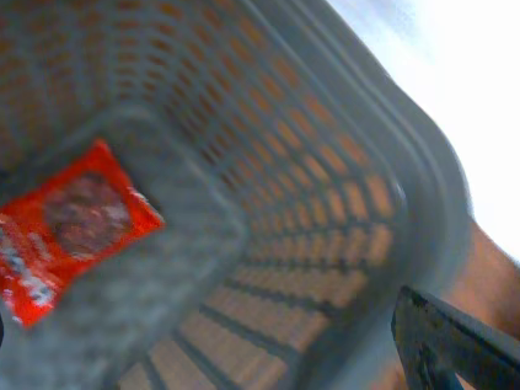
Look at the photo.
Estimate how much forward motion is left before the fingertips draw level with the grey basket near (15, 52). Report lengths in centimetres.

21.5 centimetres

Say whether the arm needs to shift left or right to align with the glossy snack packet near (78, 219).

Left

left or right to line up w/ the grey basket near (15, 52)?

Left

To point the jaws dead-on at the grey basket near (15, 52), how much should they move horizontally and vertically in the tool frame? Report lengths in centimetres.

13.0 centimetres to the left, then 2.4 centimetres up

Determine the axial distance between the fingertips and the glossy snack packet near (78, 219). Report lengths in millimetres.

275 millimetres

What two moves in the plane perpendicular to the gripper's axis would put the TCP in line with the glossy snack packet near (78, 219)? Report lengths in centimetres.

12.6 centimetres to the left, then 15.4 centimetres down

